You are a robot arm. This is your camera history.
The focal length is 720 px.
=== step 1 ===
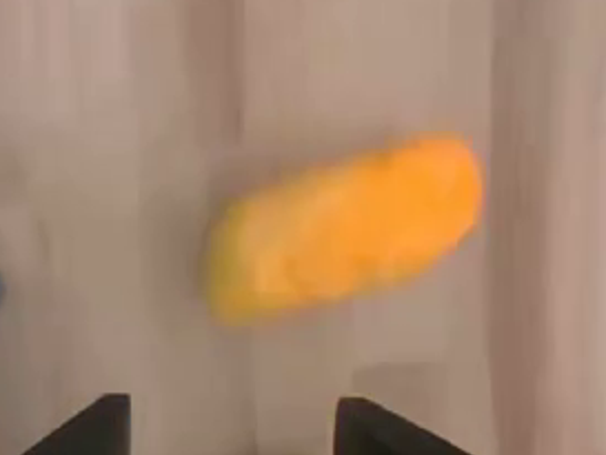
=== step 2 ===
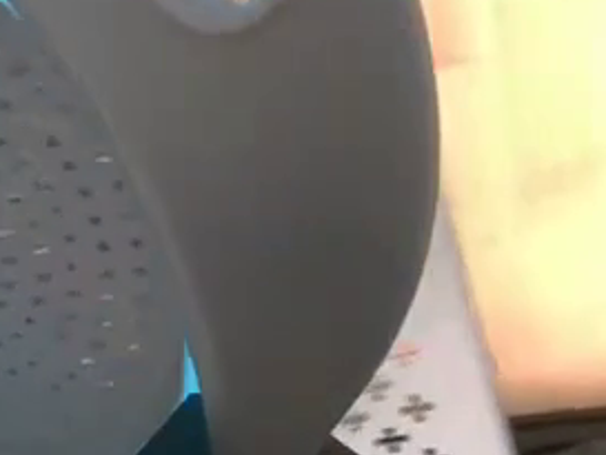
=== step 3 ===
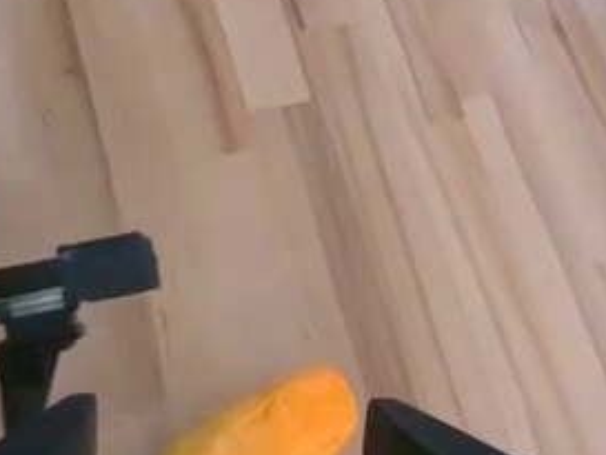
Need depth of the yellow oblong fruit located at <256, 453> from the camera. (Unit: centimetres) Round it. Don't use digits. thirty-four centimetres
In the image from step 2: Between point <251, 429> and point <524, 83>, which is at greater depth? point <524, 83>
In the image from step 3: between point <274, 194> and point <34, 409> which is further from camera point <274, 194>
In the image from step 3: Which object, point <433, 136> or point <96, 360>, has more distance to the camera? point <433, 136>
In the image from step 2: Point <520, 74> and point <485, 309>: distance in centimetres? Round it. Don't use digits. ten centimetres
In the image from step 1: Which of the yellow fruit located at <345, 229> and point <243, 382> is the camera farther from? point <243, 382>
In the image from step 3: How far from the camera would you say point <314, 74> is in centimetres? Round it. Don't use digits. forty-eight centimetres
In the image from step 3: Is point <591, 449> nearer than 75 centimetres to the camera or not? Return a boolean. true
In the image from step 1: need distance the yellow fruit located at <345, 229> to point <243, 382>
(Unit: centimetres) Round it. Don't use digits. nine centimetres
